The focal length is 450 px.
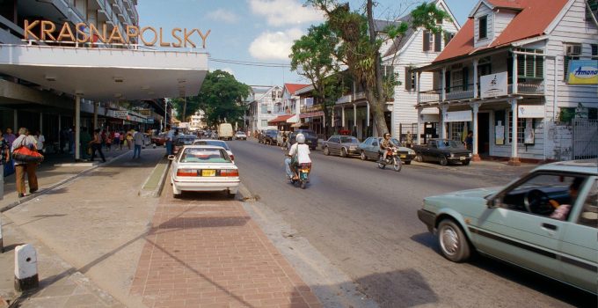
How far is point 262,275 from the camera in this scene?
5.53 m

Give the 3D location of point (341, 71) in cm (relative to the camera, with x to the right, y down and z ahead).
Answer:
(383, -738, 4006)

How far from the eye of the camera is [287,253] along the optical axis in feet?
21.8

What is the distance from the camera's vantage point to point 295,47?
40438 millimetres

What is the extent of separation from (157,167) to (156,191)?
781 cm

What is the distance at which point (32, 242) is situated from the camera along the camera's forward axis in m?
6.93

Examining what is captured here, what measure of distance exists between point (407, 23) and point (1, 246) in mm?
25372

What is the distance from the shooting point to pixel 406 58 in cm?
3569

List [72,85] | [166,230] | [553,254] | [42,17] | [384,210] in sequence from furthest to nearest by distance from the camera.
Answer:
[42,17], [72,85], [384,210], [166,230], [553,254]

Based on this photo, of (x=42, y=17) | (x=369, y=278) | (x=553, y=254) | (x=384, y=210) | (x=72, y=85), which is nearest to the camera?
(x=553, y=254)

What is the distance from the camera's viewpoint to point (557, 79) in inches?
896

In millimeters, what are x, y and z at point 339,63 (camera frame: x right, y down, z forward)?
(3801, -8379, 41469)

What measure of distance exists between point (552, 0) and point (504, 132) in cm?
758

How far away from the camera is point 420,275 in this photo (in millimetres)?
5621

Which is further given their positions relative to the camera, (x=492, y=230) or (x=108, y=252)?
(x=108, y=252)

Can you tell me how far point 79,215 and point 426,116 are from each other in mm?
26366

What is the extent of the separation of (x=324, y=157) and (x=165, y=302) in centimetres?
2318

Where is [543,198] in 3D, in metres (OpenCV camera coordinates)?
(2.72, 0.49, 4.97)

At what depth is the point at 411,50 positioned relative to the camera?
35750mm

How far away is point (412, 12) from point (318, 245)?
23536 mm

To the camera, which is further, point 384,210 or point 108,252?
point 384,210

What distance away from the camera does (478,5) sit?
88.1 ft

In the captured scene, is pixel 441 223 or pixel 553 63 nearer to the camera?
pixel 441 223
